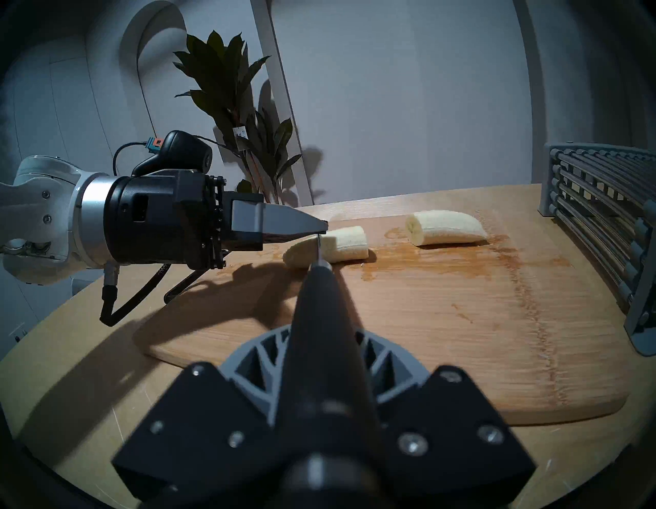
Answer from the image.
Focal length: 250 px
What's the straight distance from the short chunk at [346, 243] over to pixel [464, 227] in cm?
My estimate is 10.8 cm.
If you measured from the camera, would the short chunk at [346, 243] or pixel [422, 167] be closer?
The short chunk at [346, 243] sits closer.
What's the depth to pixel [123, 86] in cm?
Estimated at 159.5 cm.
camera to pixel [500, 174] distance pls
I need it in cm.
Approximately 116.3 cm.
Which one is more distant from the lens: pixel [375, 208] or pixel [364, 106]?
It would be pixel [364, 106].
